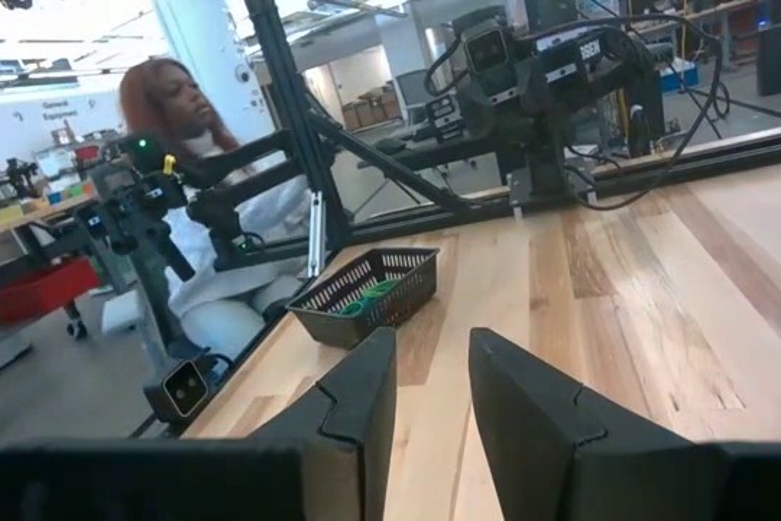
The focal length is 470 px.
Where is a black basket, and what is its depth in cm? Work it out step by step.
Position in the image: (402, 258)
Endpoints: (311, 335), (437, 251)
Span in pixels = sqrt((437 - 311)**2 + (335 - 251)**2) = 151 px
Physical span ~ 16.7 cm
Depth = focal length * physical span / span in pixels = 470 * 16.7 / 151 = 52.0 cm
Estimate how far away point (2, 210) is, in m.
2.561
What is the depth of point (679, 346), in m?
0.354
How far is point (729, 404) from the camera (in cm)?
29.2
